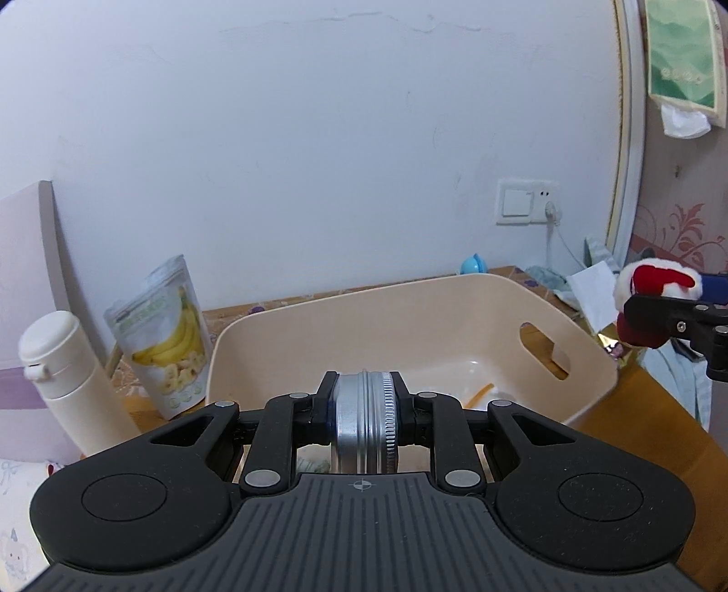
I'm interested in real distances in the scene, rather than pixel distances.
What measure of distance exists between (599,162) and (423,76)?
487 mm

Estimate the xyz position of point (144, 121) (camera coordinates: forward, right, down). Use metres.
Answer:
(0.373, -0.324, -0.262)

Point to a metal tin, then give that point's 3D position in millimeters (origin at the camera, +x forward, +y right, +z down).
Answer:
(366, 424), at (99, 1, 38)

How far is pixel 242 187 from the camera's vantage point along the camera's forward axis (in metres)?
0.467

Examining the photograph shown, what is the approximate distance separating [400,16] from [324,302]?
459mm

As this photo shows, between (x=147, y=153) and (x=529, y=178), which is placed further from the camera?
(x=529, y=178)

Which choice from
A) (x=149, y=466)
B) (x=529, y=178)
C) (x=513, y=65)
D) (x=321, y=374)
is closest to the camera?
(x=149, y=466)

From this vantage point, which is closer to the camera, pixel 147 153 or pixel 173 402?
pixel 173 402

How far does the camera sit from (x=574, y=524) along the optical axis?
41mm

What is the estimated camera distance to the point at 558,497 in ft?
0.161

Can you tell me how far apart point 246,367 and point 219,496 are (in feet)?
0.864

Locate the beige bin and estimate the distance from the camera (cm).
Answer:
[410, 310], 34.7 cm

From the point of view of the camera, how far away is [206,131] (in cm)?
41.2

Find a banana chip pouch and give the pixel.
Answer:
(171, 337)

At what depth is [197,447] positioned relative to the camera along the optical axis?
0.068 m

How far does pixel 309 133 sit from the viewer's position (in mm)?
456

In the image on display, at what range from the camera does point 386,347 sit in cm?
35.8

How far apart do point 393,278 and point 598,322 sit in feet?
1.176

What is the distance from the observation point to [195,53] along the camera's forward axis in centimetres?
34.8

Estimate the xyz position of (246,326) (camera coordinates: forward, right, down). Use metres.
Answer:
(0.293, -0.105, 0.025)
